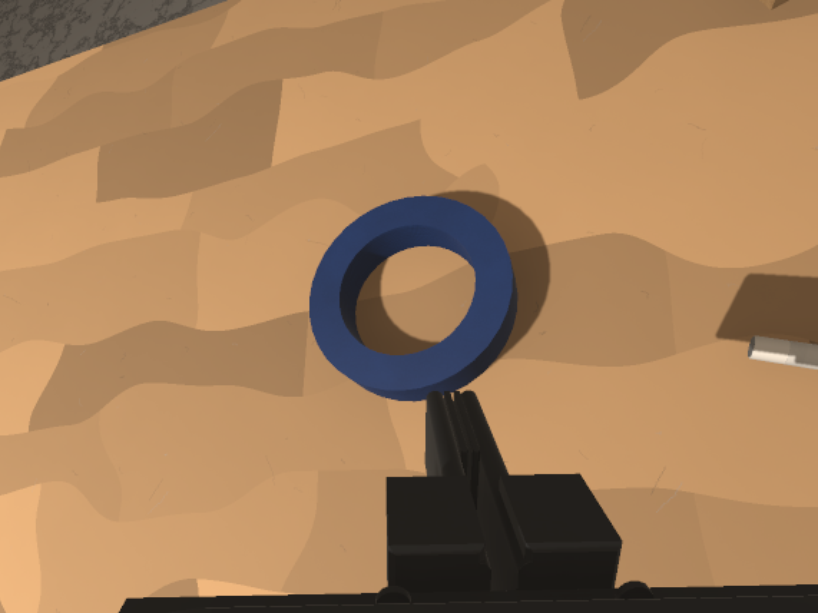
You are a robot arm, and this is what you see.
The side of the gripper that the battery is on is the right.
The Euclidean distance from the gripper fingertips to the roll of tape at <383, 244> is 18.8 cm.
The surface at <324, 517> is located 16.6 cm from the end effector's fingertips.
In the plane at right angles to the fingers, the tool must move to align with the surface at <512, 275> by 4.9 cm to the right and 1.1 cm up.
The axial distance from the jaws to the battery is 8.5 cm.
To be level with the surface at <512, 275>, the gripper must still advance 13.7 cm.
